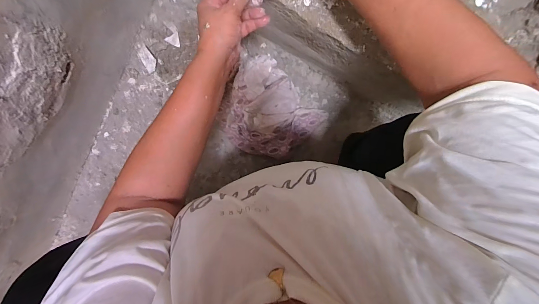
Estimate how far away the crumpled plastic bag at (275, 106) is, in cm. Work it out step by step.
Opposite edges: (242, 61), (312, 134)
True span: about 22.9 cm
Span in the image = sqrt((312 - 242)^2 + (134 - 61)^2) = 101 px
Focal length: about 260 px
Distance = focal length * true span / span in the image = 260 * 22.9 / 101 = 59.0 cm
